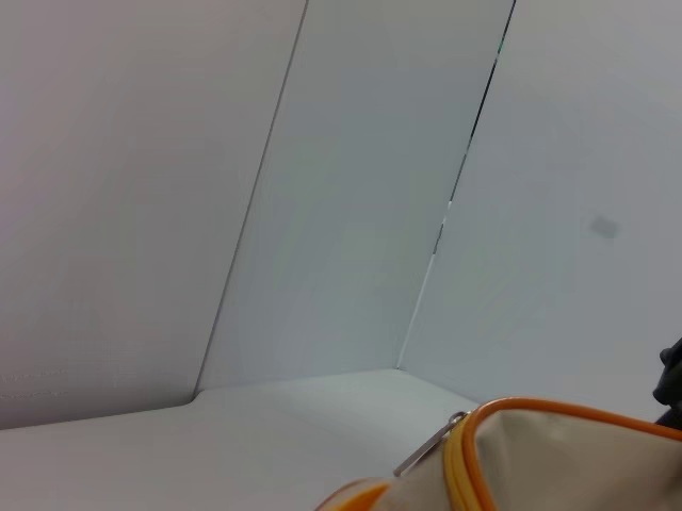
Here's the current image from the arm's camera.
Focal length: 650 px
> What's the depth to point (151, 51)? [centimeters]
44.1 centimeters.
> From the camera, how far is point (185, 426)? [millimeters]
Roughly 508 millimeters.
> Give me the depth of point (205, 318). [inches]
22.1 inches or so.
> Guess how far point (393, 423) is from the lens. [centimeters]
I'd say 66.9 centimeters.
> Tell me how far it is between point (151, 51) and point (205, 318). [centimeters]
22.8 centimeters
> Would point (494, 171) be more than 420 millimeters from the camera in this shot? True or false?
true
